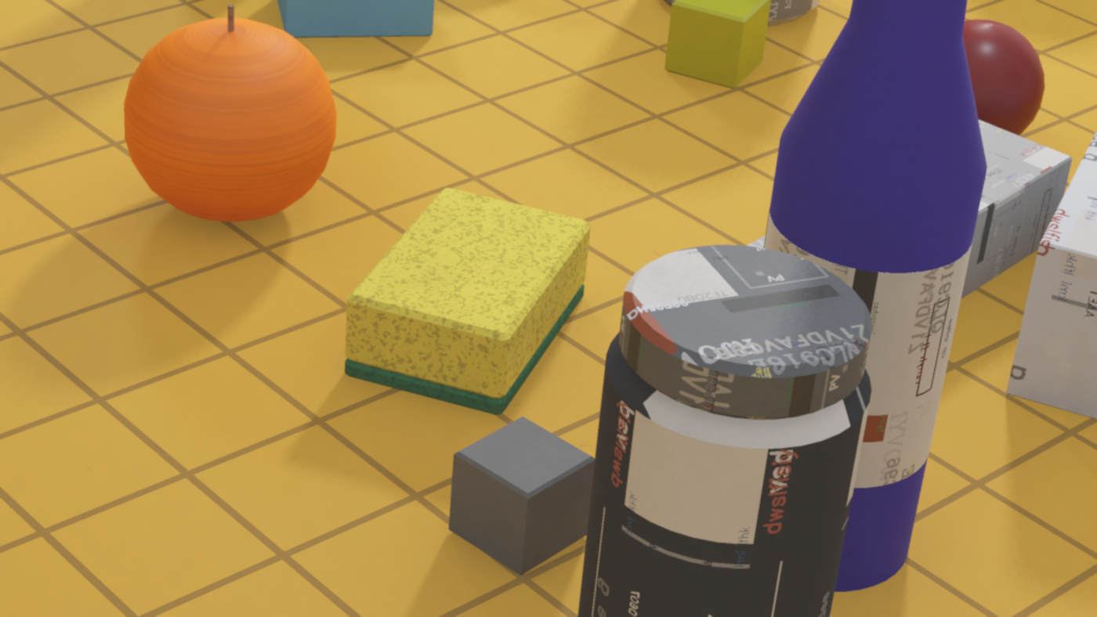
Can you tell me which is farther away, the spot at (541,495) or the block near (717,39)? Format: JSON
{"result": "block near (717,39)"}
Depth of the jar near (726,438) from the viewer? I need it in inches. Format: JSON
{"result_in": 19.7}
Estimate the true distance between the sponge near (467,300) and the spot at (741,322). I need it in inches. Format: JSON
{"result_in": 9.4}
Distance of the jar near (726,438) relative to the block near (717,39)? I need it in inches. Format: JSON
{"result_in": 19.5}
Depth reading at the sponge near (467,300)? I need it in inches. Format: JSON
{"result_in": 29.1}
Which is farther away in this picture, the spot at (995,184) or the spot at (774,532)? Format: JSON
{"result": "spot at (995,184)"}
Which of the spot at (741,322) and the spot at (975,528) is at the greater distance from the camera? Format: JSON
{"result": "spot at (975,528)"}
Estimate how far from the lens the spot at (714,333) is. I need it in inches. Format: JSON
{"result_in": 19.9}
